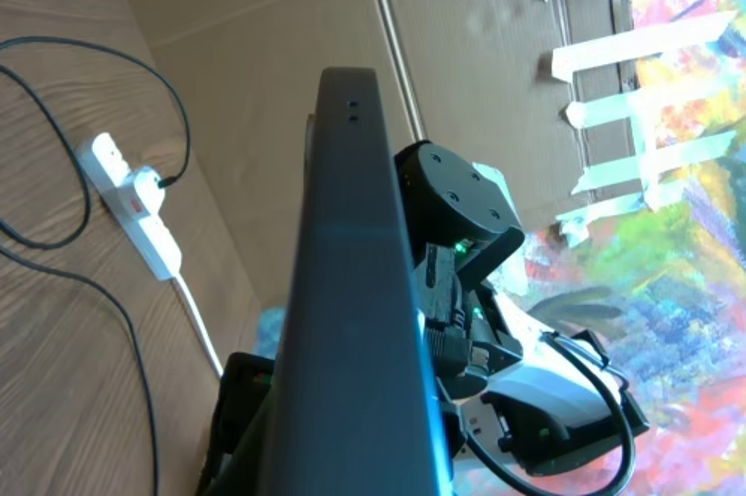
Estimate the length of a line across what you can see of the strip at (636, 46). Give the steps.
Actual size ≈ 32.3 cm
Edges: (552, 67), (729, 23)
Apparent size = √((729 - 552)² + (67 - 23)²) = 182 px
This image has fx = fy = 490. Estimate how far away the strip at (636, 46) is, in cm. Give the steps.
Depth = focal length · actual size / apparent size = 490 · 32.3 / 182 = 87.0 cm
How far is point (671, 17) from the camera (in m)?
0.875
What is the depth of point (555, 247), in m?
1.047
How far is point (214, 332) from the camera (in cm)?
78.7
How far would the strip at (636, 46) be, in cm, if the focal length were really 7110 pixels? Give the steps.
Depth = focal length · actual size / apparent size = 7110 · 32.3 / 182 = 1261.8 cm
